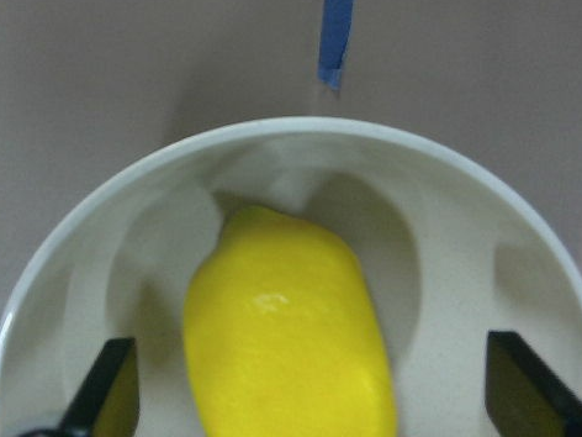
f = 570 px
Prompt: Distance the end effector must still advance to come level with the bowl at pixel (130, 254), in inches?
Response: 1.3in.

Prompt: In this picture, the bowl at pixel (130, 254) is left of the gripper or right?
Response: Left.

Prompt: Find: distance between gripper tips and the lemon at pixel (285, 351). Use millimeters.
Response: 10mm.

